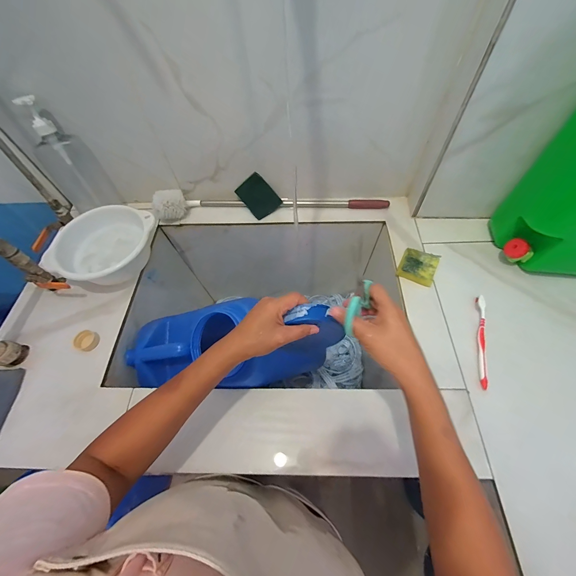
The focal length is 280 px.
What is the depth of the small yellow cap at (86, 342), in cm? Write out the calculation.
Edge pixels: (72, 341), (99, 341)
Actual span parallel to the image plane: about 5.5 cm
Span in the image = 99 - 72 = 27 px
Distance from the camera = focal length * actual span / span in the image = 280 * 5.5 / 27 = 57.0 cm
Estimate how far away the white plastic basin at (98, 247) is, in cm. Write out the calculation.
Edge pixels: (42, 256), (149, 255)
Actual span parallel to the image plane: about 24.3 cm
Span in the image = sqrt((149 - 42)^2 + (256 - 255)^2) = 107 px
Distance from the camera = focal length * actual span / span in the image = 280 * 24.3 / 107 = 63.6 cm
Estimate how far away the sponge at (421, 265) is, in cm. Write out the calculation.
Edge pixels: (400, 260), (435, 272)
Actual span parallel to the image plane: about 8.0 cm
Span in the image = sqrt((435 - 400)^2 + (272 - 260)^2) = 37 px
Distance from the camera = focal length * actual span / span in the image = 280 * 8.0 / 37 = 60.5 cm
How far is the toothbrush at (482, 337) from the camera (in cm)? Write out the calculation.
Edge pixels: (480, 295), (483, 390)
Actual span parallel to the image plane: about 17.8 cm
Span in the image = sqrt((483 - 480)^2 + (390 - 295)^2) = 95 px
Distance from the camera = focal length * actual span / span in the image = 280 * 17.8 / 95 = 52.5 cm
